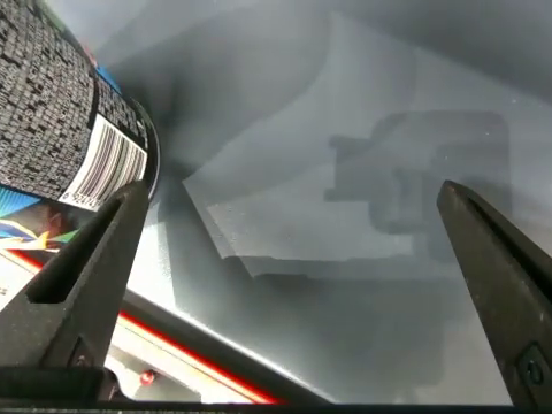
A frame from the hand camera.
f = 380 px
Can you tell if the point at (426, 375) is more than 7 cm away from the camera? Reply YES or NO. YES
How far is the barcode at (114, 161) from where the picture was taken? approx. 11.9 cm
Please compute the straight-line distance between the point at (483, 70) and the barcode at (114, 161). approx. 14.6 cm
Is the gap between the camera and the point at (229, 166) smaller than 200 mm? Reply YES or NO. YES
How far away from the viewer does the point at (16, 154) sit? approx. 8.7 cm
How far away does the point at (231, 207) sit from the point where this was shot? approx. 14.5 cm
